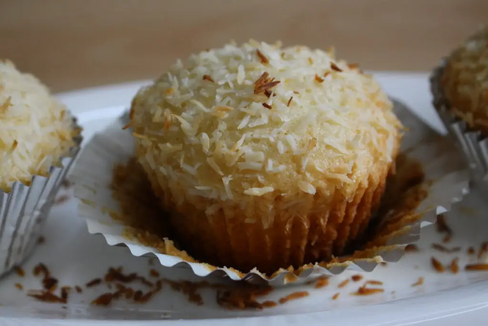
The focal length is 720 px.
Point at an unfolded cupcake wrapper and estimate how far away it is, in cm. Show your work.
Pixel: (370, 254)
Endpoints: (80, 204), (461, 198)
Size in pixels = √((461 − 80)² + (204 − 198)²) = 381 px
True size ≈ 10.3 cm
Distance = focal length × true size / size in pixels = 720 × 10.3 / 381 = 19.5 cm
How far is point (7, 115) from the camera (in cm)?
17.8
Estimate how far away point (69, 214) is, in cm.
20.9
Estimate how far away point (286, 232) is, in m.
0.180
